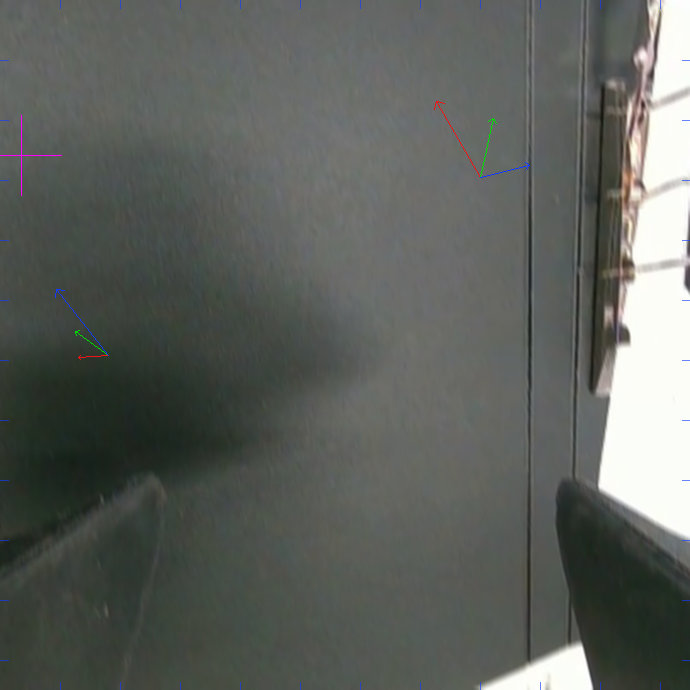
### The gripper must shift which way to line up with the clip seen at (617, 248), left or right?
right

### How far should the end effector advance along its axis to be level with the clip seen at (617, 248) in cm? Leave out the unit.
9.6

